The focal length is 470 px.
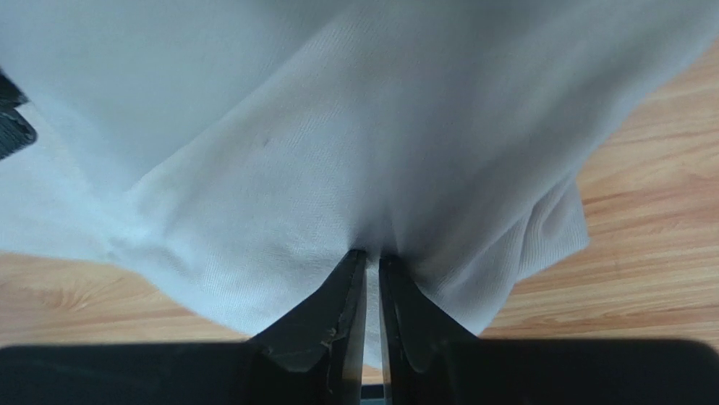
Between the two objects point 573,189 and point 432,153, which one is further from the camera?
point 573,189

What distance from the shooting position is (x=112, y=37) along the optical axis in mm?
123

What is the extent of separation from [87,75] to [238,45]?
4.4 cm

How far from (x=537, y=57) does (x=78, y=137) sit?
135 mm

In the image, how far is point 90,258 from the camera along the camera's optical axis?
0.204 m

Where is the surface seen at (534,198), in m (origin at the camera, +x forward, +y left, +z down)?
(0.144, -0.055, -0.001)

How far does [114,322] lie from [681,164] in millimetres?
307

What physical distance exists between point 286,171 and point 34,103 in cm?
7.5

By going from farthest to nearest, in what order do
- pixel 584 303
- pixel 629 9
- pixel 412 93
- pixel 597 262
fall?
pixel 584 303 → pixel 597 262 → pixel 412 93 → pixel 629 9

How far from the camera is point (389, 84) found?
126mm

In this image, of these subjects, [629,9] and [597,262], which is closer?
[629,9]

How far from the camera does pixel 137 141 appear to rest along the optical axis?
14.4 cm

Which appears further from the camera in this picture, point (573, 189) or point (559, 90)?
point (573, 189)

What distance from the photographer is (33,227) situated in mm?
187

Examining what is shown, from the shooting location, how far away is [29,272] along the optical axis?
25.0 centimetres

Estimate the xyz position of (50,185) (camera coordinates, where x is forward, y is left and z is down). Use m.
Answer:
(0.164, 0.107, -0.006)

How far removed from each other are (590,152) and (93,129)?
0.493ft

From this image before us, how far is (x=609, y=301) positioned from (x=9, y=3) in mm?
248

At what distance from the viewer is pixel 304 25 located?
0.388 ft

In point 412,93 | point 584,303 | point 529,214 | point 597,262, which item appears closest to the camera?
point 412,93

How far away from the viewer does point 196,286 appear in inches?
7.12

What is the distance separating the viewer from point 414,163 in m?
0.139

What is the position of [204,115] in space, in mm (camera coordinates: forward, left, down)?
(138, 45, -25)
